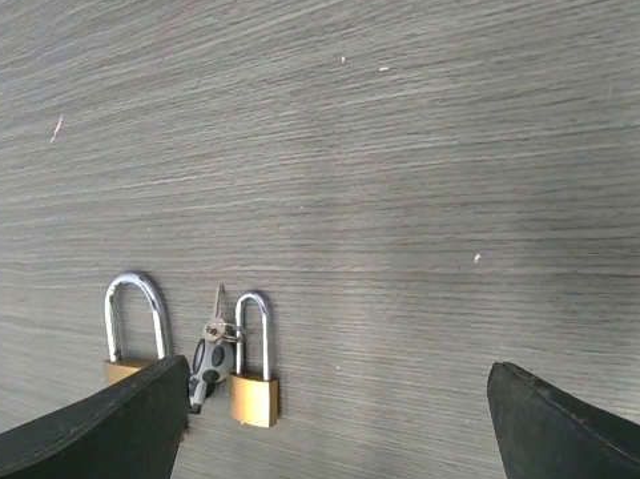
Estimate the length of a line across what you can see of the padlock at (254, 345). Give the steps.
Physical size ≈ 7.3 cm
Endpoints: (254, 292), (254, 425)
Apparent size = 425 - 292 = 133 px
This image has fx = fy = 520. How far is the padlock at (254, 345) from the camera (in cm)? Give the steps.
Distance from the camera = focal length * physical size / apparent size = 520 * 7.3 / 133 = 28.5 cm
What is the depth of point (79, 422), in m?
0.095
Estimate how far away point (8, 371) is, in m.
0.462
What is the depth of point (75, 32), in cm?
32.8
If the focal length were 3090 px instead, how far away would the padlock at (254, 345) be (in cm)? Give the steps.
Distance from the camera = focal length * physical size / apparent size = 3090 * 7.3 / 133 = 169.6 cm
